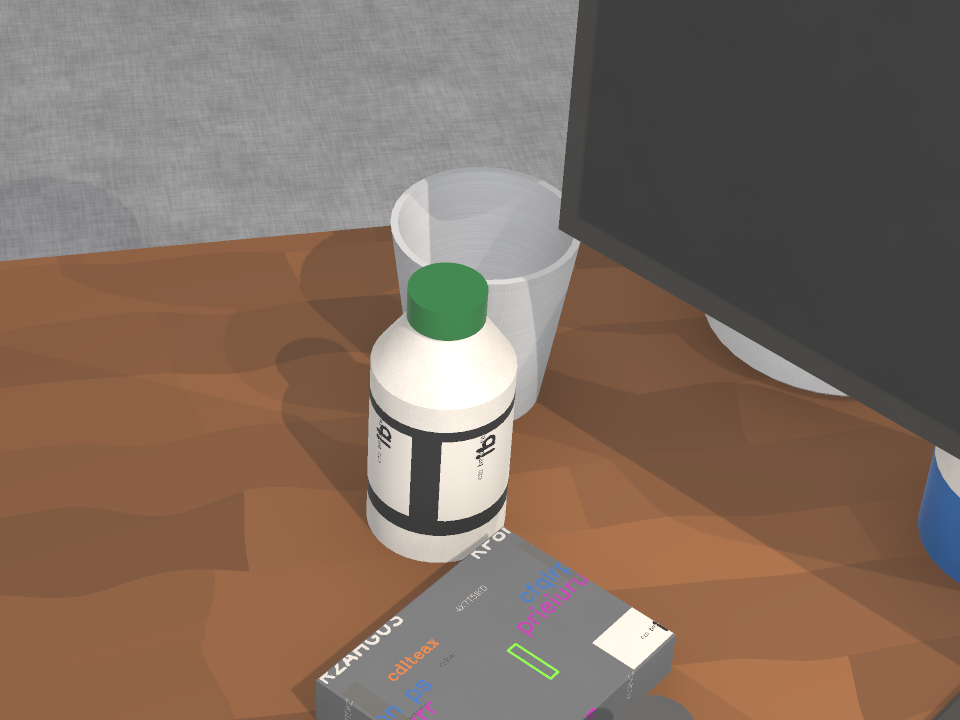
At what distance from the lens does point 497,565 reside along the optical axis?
2.963 ft

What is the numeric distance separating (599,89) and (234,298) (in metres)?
0.273

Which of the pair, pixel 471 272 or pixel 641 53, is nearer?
pixel 641 53

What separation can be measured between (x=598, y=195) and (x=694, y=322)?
20.6 cm

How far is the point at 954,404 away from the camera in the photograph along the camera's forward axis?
31.01 inches

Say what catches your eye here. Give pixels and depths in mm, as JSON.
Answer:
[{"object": "bottle", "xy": [440, 420], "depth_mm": 884}]

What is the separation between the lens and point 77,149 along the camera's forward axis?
2.378m

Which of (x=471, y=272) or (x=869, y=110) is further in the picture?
(x=471, y=272)

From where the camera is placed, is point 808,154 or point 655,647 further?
point 655,647

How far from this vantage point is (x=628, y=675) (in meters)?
0.865

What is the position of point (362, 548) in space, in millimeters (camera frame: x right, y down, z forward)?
(-46, 74, 938)

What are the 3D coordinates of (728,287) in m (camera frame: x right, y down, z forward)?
(0.087, -0.025, 0.835)

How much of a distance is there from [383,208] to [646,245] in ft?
4.883

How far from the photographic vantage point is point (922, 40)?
2.376 feet

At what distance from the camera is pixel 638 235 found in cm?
85.4

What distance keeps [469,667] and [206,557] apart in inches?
5.00

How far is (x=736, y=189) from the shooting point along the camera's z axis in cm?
80.9

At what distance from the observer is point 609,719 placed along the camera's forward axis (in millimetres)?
868
